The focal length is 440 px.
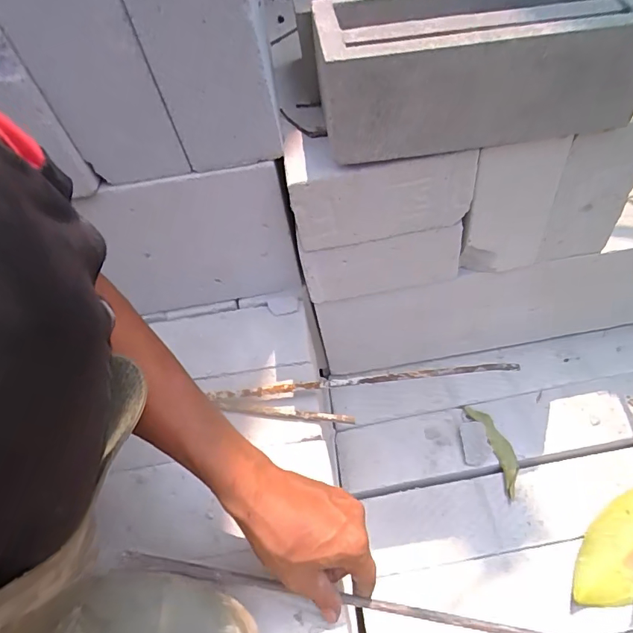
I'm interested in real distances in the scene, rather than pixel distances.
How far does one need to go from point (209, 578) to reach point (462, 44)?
0.499 meters

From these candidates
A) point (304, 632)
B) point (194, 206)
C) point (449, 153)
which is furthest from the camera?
point (194, 206)

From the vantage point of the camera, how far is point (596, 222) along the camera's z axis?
52.6 centimetres

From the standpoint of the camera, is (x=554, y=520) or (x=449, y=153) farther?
(x=554, y=520)

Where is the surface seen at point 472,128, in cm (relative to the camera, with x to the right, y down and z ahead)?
(14.7, -17.8, 40.5)

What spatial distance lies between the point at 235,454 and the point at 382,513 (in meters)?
0.348

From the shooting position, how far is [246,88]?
1.322ft

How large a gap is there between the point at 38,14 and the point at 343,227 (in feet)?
1.034

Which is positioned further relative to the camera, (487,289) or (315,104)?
(487,289)

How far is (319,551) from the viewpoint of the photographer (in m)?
0.341

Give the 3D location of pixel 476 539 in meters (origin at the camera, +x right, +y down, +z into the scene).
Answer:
(0.209, 0.289, 0.580)

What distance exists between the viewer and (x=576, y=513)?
0.578m

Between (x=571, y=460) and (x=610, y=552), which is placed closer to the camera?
(x=610, y=552)

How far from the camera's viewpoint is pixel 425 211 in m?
0.484

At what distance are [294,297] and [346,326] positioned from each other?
3.54 inches

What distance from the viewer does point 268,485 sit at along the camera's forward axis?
0.353 metres

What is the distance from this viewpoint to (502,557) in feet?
1.839

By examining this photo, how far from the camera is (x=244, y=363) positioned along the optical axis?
555 mm

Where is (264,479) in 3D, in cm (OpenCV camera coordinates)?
(-4.0, 12.6, 35.4)

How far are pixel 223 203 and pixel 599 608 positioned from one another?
63.3cm

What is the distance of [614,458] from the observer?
2.000ft

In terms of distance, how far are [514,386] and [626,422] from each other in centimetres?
15.8

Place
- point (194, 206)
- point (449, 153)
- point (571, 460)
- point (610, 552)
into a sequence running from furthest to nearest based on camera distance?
point (571, 460), point (610, 552), point (194, 206), point (449, 153)
